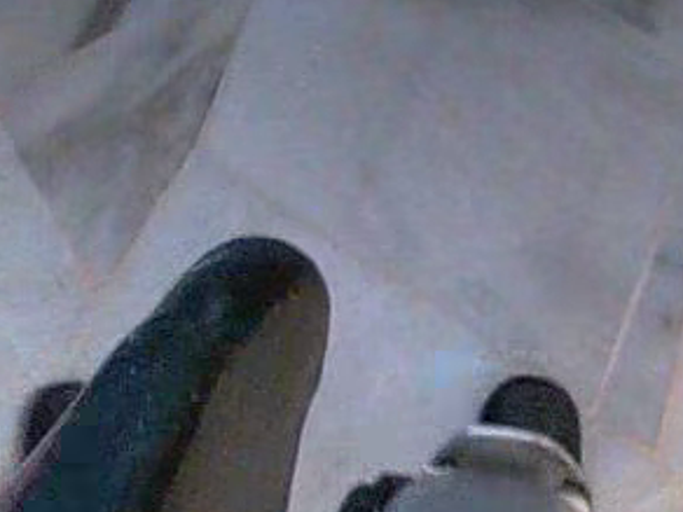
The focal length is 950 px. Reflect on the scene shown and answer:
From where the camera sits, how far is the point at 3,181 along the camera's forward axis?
0.700 metres

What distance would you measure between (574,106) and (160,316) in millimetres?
567

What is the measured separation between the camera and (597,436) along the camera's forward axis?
60.0cm

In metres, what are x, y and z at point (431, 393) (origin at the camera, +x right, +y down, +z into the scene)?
(0.060, 0.092, 0.631)

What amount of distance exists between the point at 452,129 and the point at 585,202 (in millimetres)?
103

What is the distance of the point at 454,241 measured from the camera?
2.070ft

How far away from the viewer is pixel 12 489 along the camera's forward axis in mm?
65

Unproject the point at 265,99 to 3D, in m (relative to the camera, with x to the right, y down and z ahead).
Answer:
(-0.053, -0.110, 0.662)

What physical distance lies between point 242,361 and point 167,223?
0.605 meters

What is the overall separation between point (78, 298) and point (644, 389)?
0.392 meters

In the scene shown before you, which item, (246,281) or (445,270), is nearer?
(246,281)

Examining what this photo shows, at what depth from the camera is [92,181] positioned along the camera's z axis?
0.686 meters

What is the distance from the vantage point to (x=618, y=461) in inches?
23.44

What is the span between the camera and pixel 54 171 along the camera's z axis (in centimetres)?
69.2

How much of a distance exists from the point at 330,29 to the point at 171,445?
0.610m

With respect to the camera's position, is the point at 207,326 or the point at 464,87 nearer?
the point at 207,326

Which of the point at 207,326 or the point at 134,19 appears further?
the point at 134,19

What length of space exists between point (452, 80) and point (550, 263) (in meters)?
0.141

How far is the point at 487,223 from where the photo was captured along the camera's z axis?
0.626m

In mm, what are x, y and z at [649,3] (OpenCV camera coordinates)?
(204, -169, 601)

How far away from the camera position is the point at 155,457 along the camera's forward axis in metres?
0.066
